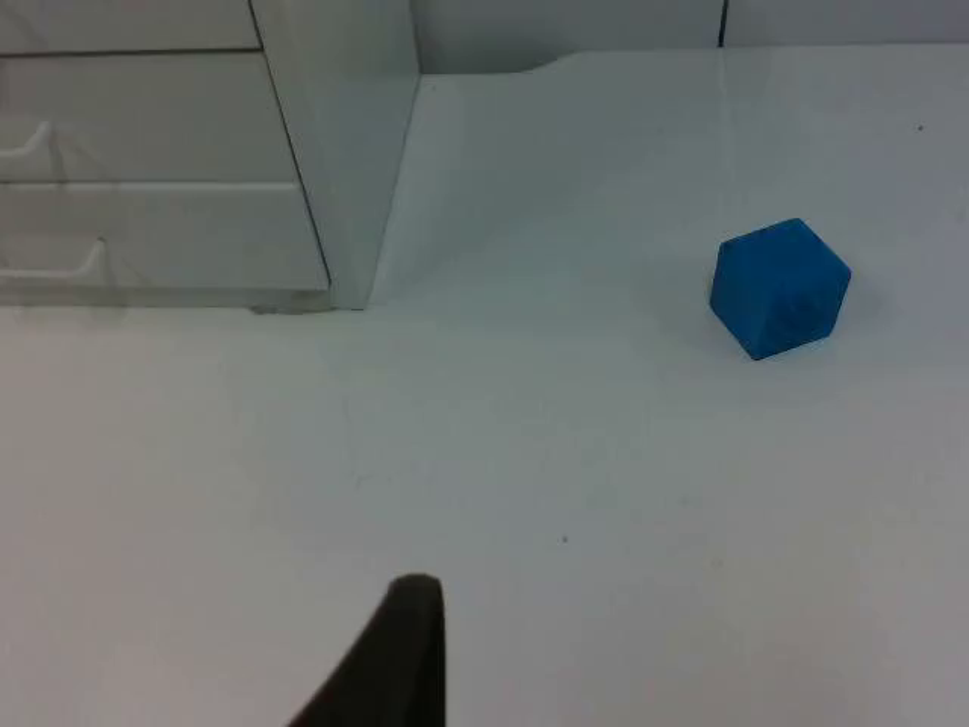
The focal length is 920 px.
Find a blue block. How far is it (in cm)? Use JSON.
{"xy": [780, 290], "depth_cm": 48.1}
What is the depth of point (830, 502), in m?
0.454
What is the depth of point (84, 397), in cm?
53.8
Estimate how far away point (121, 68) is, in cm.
45.1
